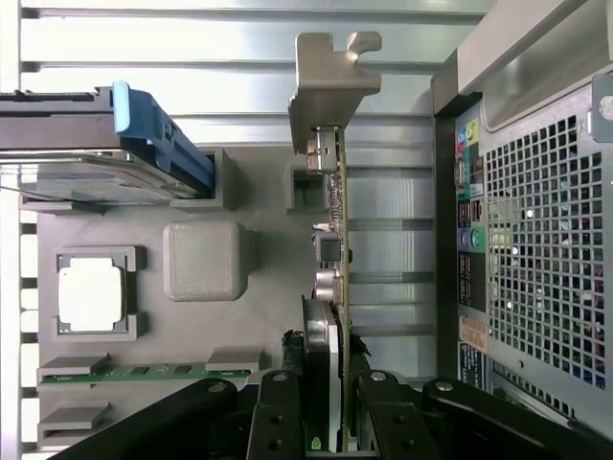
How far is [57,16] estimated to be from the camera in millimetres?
279

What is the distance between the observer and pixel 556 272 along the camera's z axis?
0.549 ft

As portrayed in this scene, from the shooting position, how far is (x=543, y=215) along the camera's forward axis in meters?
0.177

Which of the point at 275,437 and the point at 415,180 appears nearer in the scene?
the point at 275,437

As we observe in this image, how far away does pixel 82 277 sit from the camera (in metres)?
0.253

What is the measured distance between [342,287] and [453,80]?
0.565ft

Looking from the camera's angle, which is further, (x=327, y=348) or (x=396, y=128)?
(x=396, y=128)

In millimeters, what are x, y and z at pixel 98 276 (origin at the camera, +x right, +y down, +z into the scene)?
(-140, 28, 253)

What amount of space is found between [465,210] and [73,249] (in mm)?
269

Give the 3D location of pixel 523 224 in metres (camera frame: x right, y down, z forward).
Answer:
(0.113, -0.005, 0.194)

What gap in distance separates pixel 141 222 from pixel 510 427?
0.252 meters

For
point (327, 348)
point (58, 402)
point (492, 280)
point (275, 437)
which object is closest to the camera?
point (275, 437)

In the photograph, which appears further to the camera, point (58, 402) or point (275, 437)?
point (58, 402)

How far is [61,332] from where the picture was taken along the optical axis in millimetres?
255

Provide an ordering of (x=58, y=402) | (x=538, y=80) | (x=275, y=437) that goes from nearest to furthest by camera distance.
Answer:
1. (x=275, y=437)
2. (x=538, y=80)
3. (x=58, y=402)

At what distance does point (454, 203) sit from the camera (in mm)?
265

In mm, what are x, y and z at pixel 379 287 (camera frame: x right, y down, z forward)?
(55, 39, 282)

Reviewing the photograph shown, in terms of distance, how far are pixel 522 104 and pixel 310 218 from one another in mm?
148

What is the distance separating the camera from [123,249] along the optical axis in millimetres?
259

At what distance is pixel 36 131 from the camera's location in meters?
0.123

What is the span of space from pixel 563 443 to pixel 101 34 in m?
0.348

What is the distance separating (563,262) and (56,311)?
310mm

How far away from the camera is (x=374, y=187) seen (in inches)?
11.14
